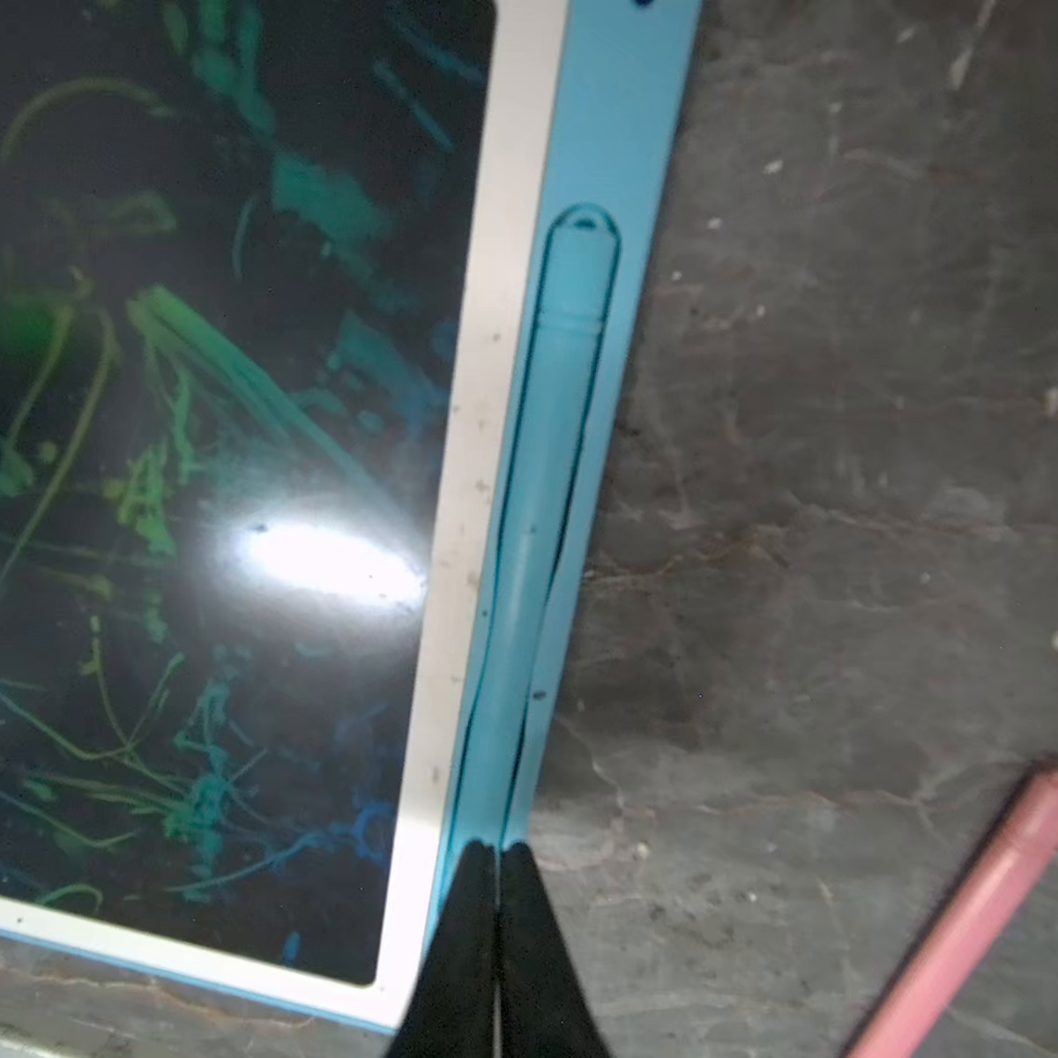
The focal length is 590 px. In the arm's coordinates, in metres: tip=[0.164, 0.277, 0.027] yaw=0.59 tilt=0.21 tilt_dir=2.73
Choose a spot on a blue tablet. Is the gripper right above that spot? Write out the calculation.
Blue tablet: pixel (167, 295)
Spot straight below the gripper: (525, 789)
Offset right in the picture ≈ -0.055 m
Offset up in the picture ≈ 0.081 m
Picture right, in the arm's axes = (cos(yaw), sin(yaw)) = (cos(0.59), sin(0.59)) = (0.831, 0.556)
Picture up, in the arm's axes = (-sin(yaw), cos(yaw)) = (-0.556, 0.831)
Move = offset right × picture right + offset up × picture up = -0.055 × (0.831, 0.556) + 0.081 × (-0.556, 0.831) = (-0.091, 0.037) m
Target = tip + move = (0.164, 0.277) + (-0.091, 0.037) = (0.073, 0.314) m
Length of the move = √((-0.091)² + 0.037²) = 0.098 m
Lined up (within 0.02 m)? 0.098 ≥ 0.02, so no
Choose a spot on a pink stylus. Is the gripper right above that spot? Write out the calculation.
Pink stylus: pixel (1054, 802)
Spot straight below the gripper: (525, 789)
Offset right in the picture ≈ 0.090 m
Offset up in the picture ≈ 0.006 m, after correcting for the viewing angle (in raw pixels, the point is below the landing spot)
Picture right, in the arm's axes = (cos(yaw), sin(yaw)) = (cos(0.59), sin(0.59)) = (0.831, 0.556)
Picture up, in the arm's axes = (-sin(yaw), cos(yaw)) = (-0.556, 0.831)
Move = offset right × picture right + offset up × picture up = 0.090 × (0.831, 0.556) + 0.006 × (-0.556, 0.831) = (0.071, 0.055) m
Target = tip + move = (0.164, 0.277) + (0.071, 0.055) = (0.235, 0.332) m
Length of the move = √(0.071² + 0.055²) = 0.090 m
Lined up (within 0.02 m)? 0.090 ≥ 0.02, so no
